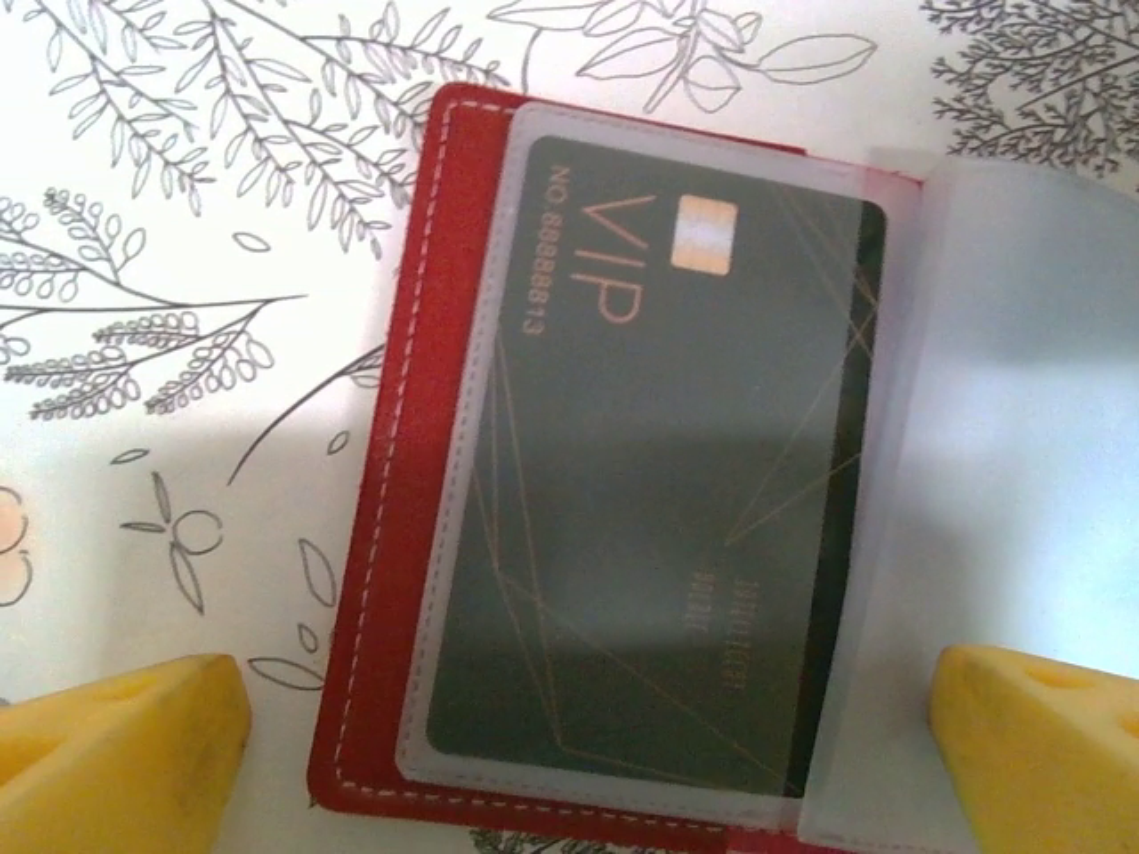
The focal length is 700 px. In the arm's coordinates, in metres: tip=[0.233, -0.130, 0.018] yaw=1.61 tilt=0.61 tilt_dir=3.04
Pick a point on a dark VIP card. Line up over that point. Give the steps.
Dark VIP card: at (654, 541)
Where the gripper would land: (586, 676)
Offset right in the picture ≈ 0.010 m
Offset up in the picture ≈ 0.019 m
Picture right, in the arm's axes = (cos(yaw), sin(yaw)) = (cos(1.61), sin(1.61)) = (-0.039, 0.999)
Picture up, in the arm's axes = (-sin(yaw), cos(yaw)) = (-0.999, -0.039)
Move = offset right × picture right + offset up × picture up = 0.010 × (-0.039, 0.999) + 0.019 × (-0.999, -0.039) = (-0.019, 0.009) m
Goal = tip + move = (0.233, -0.130) + (-0.019, 0.009) = (0.214, -0.121) m
Length of the move = √((-0.019)² + 0.009²) = 0.021 m
Lined up already (within 0.02 m)? 0.021 ≥ 0.02, so no
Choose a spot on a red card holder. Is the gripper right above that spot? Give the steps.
Red card holder: at (353, 774)
Where the gripper would land: (586, 676)
Offset right in the picture ≈ -0.032 m
Offset up in the picture ≈ -0.012 m
Picture right, in the arm's axes = (cos(yaw), sin(yaw)) = (cos(1.61), sin(1.61)) = (-0.039, 0.999)
Picture up, in the arm's axes = (-sin(yaw), cos(yaw)) = (-0.999, -0.039)
Move = offset right × picture right + offset up × picture up = -0.032 × (-0.039, 0.999) + (-0.012) × (-0.999, -0.039) = (0.013, -0.032) m
Goal = tip + move = (0.233, -0.130) + (0.013, -0.032) = (0.246, -0.162) m
Length of the move = √(0.013² + (-0.032)²) = 0.035 m
Lined up (within 0.02 m)? 0.035 ≥ 0.02, so no
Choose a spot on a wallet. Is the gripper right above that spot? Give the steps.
Wallet: at (623, 427)
Where the gripper would land: (586, 676)
Offset right in the picture ≈ 0.005 m
Offset up in the picture ≈ 0.035 m
Picture right, in the arm's axes = (cos(yaw), sin(yaw)) = (cos(1.61), sin(1.61)) = (-0.039, 0.999)
Picture up, in the arm's axes = (-sin(yaw), cos(yaw)) = (-0.999, -0.039)
Move = offset right × picture right + offset up × picture up = 0.005 × (-0.039, 0.999) + 0.035 × (-0.999, -0.039) = (-0.035, 0.004) m
Goal = tip + move = (0.233, -0.130) + (-0.035, 0.004) = (0.198, -0.126) m
Length of the move = √((-0.035)² + 0.004²) = 0.035 m
Lined up (within 0.02 m)? 0.035 ≥ 0.02, so no
